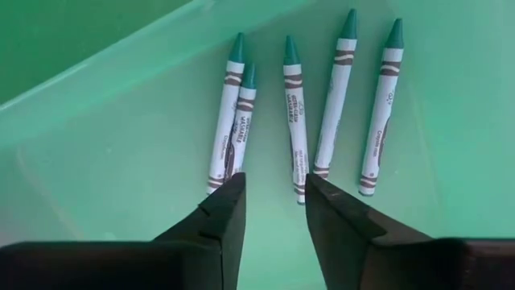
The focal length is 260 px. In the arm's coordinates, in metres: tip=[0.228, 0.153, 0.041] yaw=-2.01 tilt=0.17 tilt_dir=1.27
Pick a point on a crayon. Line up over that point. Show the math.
Crayon: at (394, 48)
Where the gripper would land: (286, 149)
Error right in the picture ≈ 0.048 m
Error up in the picture ≈ 0.053 m
Picture right, in the arm's axes = (cos(yaw), sin(yaw)) = (cos(-2.01), sin(-2.01)) = (-0.425, -0.905)
Picture up, in the arm's axes = (-sin(yaw), cos(yaw)) = (0.905, -0.425)
Move = error right × picture right + error up × picture up = 0.048 × (-0.425, -0.905) + 0.053 × (0.905, -0.425) = (0.028, -0.066) m
Goal = tip + move = (0.228, 0.153) + (0.028, -0.066) = (0.256, 0.087) m
Distance to move = √(0.028² + (-0.066)²) = 0.072 m
Already lined up (within 0.02 m)? 0.072 ≥ 0.02, so no
